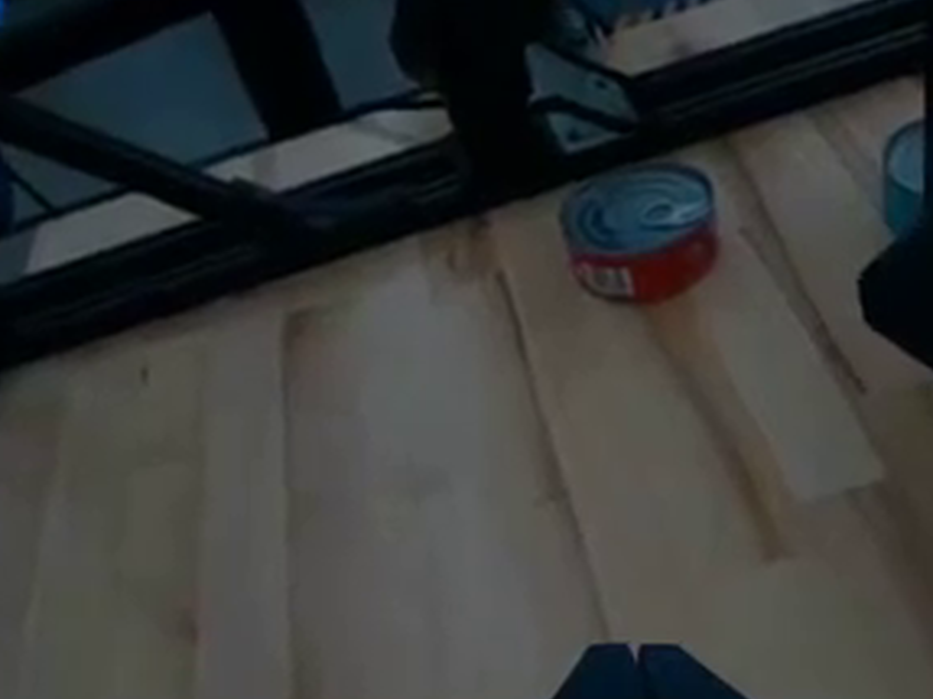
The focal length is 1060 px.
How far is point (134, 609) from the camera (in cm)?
51.9
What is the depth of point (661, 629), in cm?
43.7
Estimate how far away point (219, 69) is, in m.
1.065
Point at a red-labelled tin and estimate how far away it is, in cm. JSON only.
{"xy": [642, 212], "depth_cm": 58.4}
